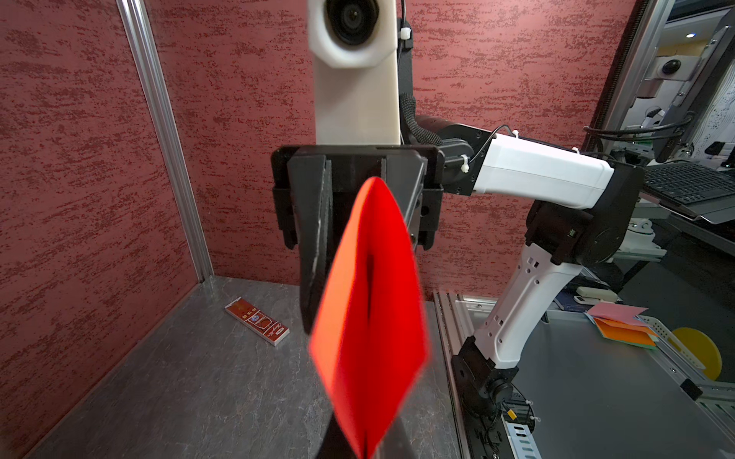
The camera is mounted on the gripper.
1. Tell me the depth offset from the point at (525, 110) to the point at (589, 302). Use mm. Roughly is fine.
179
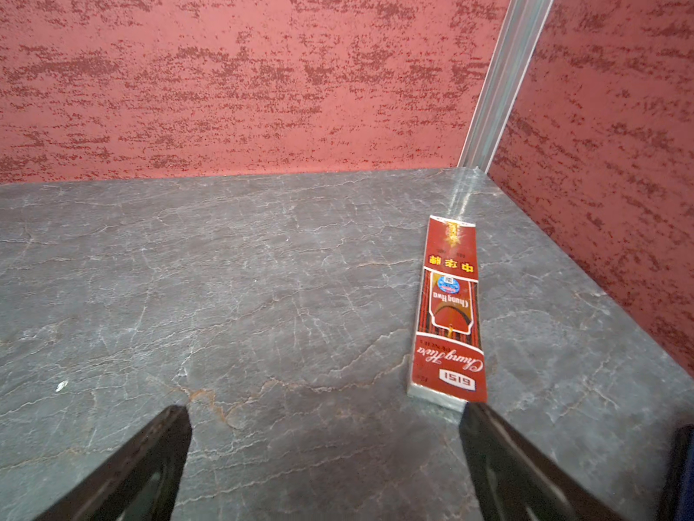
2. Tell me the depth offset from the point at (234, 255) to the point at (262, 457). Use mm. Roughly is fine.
-118
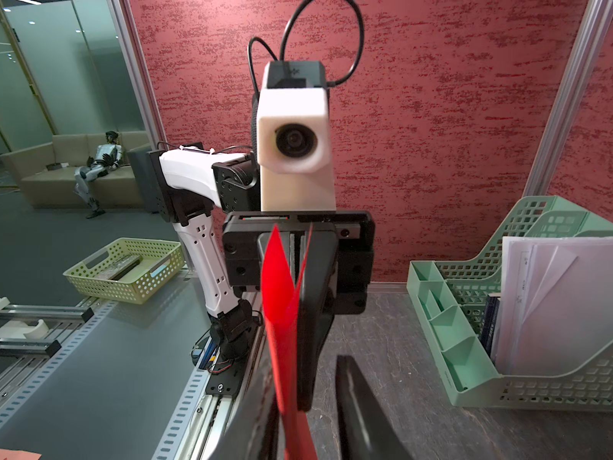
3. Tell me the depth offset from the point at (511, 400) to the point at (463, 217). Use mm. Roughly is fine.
263
